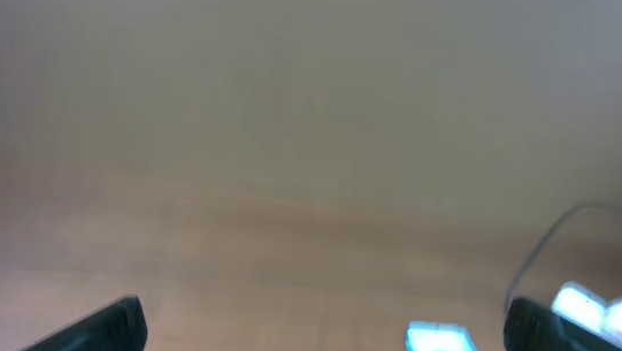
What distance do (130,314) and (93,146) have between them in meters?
0.61

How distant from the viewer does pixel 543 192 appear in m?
0.69

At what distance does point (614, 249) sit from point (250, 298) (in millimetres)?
756

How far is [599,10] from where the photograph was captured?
0.57 metres

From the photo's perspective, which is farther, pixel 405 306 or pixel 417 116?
pixel 417 116

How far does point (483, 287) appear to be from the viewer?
1.652 ft

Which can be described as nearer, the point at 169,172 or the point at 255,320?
the point at 255,320

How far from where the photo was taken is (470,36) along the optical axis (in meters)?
0.58

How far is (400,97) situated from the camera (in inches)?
23.94

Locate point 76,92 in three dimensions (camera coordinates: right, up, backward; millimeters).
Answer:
(-356, 126, -585)

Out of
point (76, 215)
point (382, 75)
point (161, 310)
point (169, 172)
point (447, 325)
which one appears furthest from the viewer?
point (169, 172)

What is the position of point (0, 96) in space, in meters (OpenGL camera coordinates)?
(-0.465, 0.119, -0.582)

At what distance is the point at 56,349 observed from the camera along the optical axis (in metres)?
0.07

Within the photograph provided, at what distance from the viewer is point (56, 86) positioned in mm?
581

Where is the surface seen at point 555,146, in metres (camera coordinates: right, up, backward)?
(0.446, 0.052, -0.653)

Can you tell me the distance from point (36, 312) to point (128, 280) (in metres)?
0.08

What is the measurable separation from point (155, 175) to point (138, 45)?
205 mm

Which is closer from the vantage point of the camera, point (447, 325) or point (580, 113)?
point (447, 325)

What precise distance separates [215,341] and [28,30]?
20.49 inches

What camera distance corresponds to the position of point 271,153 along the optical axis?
0.64 metres

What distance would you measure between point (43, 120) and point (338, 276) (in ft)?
1.69

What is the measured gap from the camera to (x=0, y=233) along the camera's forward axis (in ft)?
1.40

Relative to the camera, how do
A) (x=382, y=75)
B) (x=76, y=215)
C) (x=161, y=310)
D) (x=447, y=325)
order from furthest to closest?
(x=382, y=75)
(x=76, y=215)
(x=447, y=325)
(x=161, y=310)
